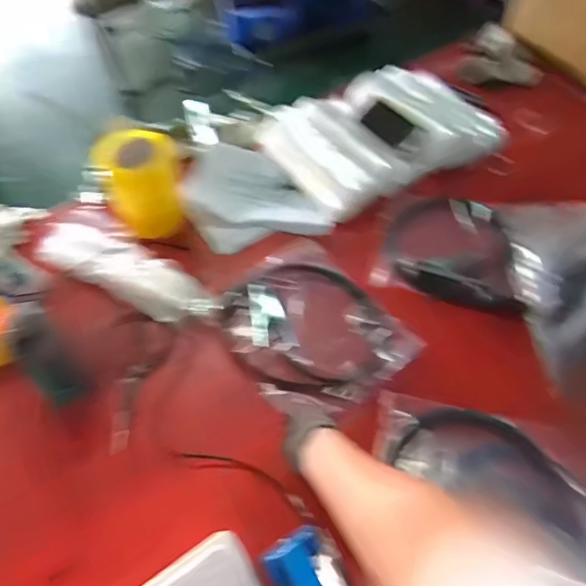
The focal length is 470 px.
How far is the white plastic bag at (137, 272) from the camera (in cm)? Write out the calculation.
Opposite edges: (49, 231), (212, 315)
Real span: about 31.5 cm
Apparent span = sqrt((212 - 49)^2 + (315 - 231)^2) = 183 px
Distance = focal length * real span / apparent span = 470 * 31.5 / 183 = 80.9 cm
